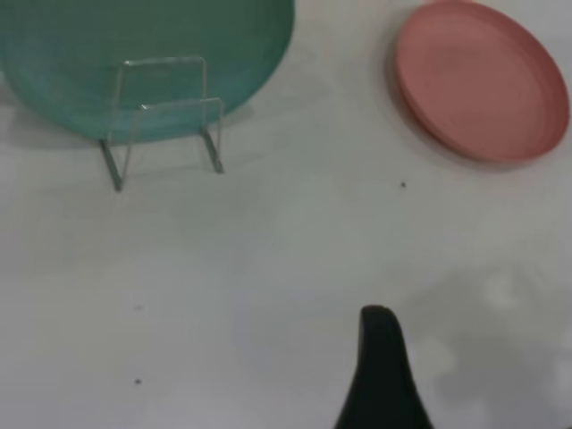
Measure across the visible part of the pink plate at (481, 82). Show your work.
Physical span ≈ 20.3 cm
Opposite edges: (408, 19), (553, 147)
Span in the image = sqrt((553 - 408)^2 + (147 - 19)^2) = 193 px
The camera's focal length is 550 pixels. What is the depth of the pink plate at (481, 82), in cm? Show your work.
Distance = focal length * physical span / span in the image = 550 * 20.3 / 193 = 57.8 cm
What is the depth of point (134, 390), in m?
0.38
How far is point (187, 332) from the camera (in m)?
0.41
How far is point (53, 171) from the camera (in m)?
0.43
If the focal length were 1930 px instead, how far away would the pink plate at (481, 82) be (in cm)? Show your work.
Distance = focal length * physical span / span in the image = 1930 * 20.3 / 193 = 203.0 cm
